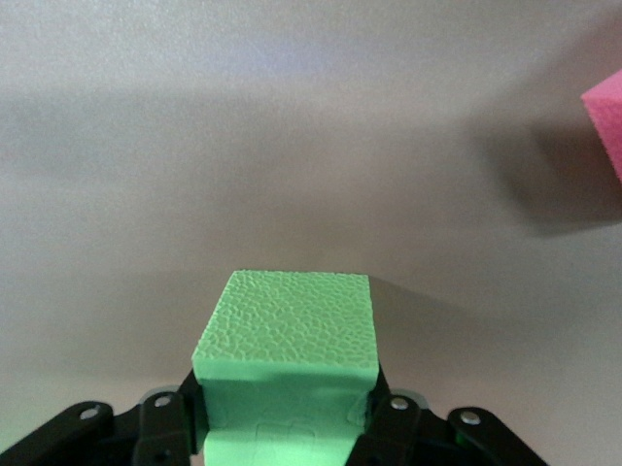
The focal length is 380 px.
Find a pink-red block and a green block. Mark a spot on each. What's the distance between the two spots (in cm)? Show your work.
Pink-red block: at (604, 99), depth ~ 12.9 cm
Green block: at (286, 354), depth ~ 12.1 cm
Difference in the image plane ~ 13.9 cm
Depth difference = 12.9 - 12.1 = 0.8 cm
Distance = sqrt(difference in the image plane**2 + depth difference**2) = sqrt(13.9**2 + 0.8**2) = 13.9 cm
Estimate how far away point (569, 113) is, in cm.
13.9
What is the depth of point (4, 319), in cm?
19.2
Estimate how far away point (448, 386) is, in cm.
19.3
